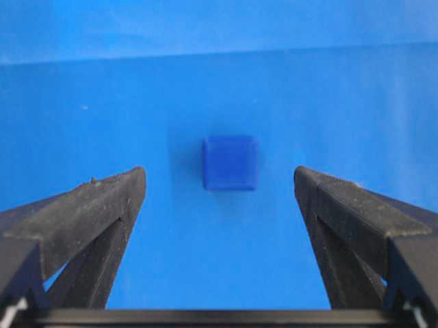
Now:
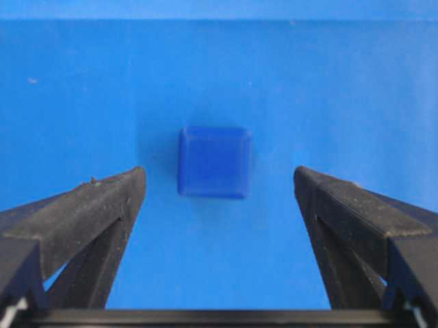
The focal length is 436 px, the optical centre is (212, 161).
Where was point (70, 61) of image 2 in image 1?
[115, 88]
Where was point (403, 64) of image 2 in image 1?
[378, 81]
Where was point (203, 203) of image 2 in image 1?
[221, 196]
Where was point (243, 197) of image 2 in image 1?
[253, 190]
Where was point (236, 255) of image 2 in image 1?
[249, 237]
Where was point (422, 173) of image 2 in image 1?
[397, 168]
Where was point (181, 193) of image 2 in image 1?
[203, 187]
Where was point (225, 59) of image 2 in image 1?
[236, 82]
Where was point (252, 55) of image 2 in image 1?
[256, 79]
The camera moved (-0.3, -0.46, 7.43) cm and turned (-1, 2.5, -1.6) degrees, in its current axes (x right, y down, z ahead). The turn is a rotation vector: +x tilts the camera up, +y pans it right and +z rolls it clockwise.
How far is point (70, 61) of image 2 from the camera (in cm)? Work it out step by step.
Match in image 1: (115, 88)
Lens distortion: small
Corrected for the turn = (115, 88) rotated by (1, -2.5, 1.6) degrees = (97, 76)
Parallax in x = 97 - 70 = 27 px
Pixels from centre = 97 - 212 = -115 px
Depth = (focal length * move right - pixels from centre * move ahead) / parallax = (436 * (-0.3) - (-115) * 7.43) / 27 = (-130.8 - (-854.45)) / 27 = 723.65 / 27 = 26.8 cm
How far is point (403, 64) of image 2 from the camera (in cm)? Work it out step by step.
Match in image 1: (378, 81)
Lens distortion: small
Corrected for the turn = (378, 81) rotated by (1, -2.5, 1.6) degrees = (359, 79)
Parallax in x = 359 - 403 = -44 px
Pixels from centre = 359 - 212 = 147 px
Depth = (focal length * move right - pixels from centre * move ahead) / parallax = (436 * (-0.3) - 147 * 7.43) / (-44) = (-130.8 - 1092.21) / (-44) = -1223.01 / (-44) = 27.8 cm
